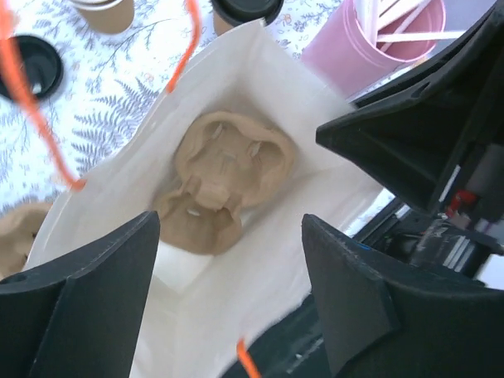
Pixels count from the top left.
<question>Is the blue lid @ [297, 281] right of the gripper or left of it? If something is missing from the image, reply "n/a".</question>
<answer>n/a</answer>
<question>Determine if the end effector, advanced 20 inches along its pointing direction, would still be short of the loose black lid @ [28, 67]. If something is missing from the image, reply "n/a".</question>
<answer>No.</answer>
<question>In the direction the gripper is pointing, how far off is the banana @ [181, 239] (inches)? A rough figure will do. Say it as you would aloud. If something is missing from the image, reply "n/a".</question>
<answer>n/a</answer>
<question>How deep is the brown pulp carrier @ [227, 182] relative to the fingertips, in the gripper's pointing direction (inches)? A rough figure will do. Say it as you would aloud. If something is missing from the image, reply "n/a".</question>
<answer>Six inches.</answer>
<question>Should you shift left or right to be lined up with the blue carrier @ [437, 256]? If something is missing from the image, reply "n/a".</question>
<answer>n/a</answer>
